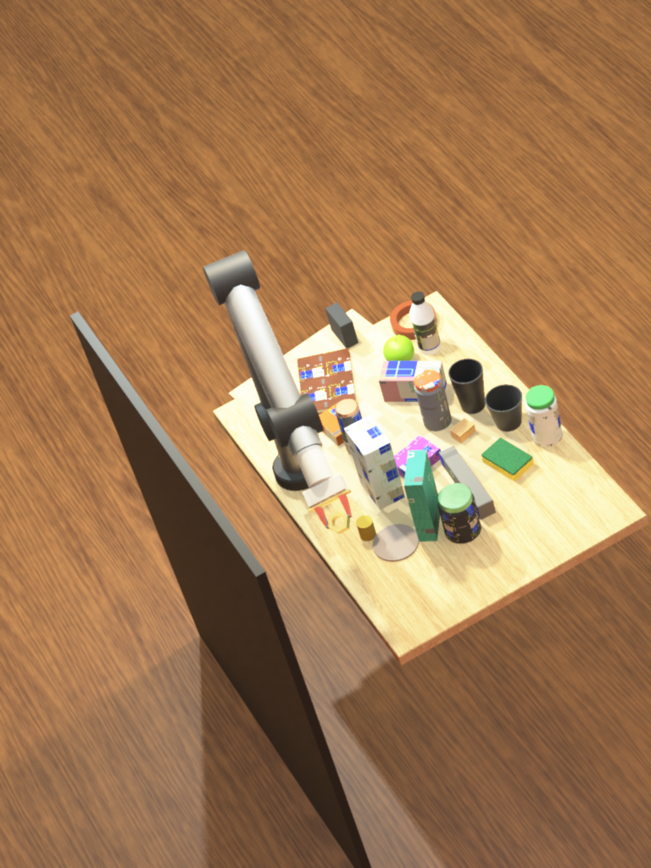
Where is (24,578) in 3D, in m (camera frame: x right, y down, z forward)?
(-0.781, 0.375, 5.683)

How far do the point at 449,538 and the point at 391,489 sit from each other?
7.02 inches

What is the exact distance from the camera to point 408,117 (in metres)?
6.64

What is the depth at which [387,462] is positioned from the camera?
4.59m

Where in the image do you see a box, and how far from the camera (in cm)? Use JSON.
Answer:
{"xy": [375, 462], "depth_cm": 457.5}

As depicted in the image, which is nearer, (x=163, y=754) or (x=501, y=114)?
(x=163, y=754)

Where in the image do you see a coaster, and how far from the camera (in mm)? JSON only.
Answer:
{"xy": [395, 542], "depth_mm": 4597}

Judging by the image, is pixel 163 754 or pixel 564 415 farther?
pixel 564 415

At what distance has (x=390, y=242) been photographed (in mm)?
6273

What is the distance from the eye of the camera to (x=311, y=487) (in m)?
4.40

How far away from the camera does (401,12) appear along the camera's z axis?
7.01 m

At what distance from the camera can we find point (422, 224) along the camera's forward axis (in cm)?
629.6

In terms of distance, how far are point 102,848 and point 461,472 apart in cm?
126.0

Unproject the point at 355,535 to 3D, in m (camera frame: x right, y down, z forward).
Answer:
(0.064, 0.214, 4.640)

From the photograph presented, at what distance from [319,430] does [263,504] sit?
1.27 meters

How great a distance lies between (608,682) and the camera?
5082mm

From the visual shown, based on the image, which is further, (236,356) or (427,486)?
(236,356)

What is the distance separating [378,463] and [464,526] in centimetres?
22.8

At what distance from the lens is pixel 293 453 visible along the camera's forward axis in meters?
4.42
